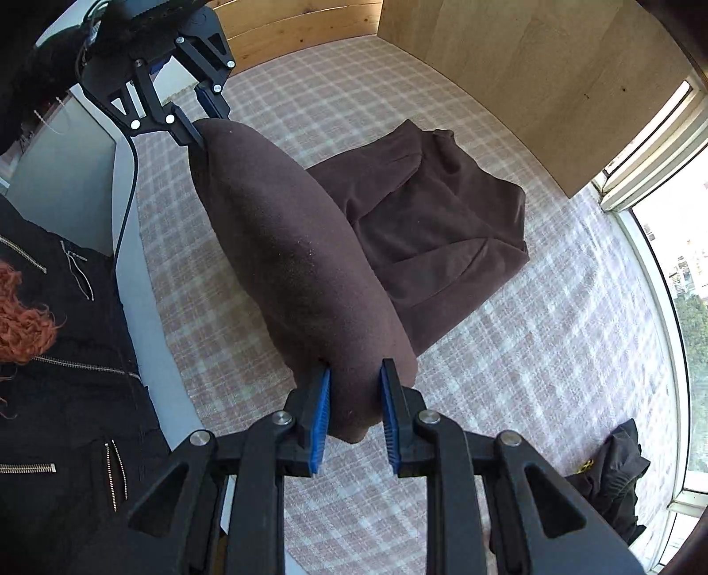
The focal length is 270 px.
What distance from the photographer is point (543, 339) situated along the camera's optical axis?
0.24 meters

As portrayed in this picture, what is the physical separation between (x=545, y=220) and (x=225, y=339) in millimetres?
403

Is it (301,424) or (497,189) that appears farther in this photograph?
(497,189)

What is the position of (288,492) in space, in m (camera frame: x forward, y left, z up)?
(0.212, 0.066, -0.194)

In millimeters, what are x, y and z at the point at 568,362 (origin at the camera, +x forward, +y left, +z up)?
(237, -246, -76)

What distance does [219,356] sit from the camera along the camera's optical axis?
0.24m

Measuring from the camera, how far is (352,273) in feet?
0.43

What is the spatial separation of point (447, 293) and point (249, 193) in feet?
0.64

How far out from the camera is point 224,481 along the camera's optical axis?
0.216ft

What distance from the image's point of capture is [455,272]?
0.823ft

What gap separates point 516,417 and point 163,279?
0.42 meters

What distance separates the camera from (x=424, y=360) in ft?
0.81

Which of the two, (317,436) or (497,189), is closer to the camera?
(317,436)

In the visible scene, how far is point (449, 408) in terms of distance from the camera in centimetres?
23.3

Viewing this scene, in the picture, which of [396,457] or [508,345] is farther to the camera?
[508,345]

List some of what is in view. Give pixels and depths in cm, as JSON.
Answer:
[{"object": "cover", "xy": [552, 332], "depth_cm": 24.6}, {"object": "garment", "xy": [442, 220], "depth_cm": 26.4}]

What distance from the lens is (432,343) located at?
9.63 inches

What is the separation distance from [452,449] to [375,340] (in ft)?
0.22
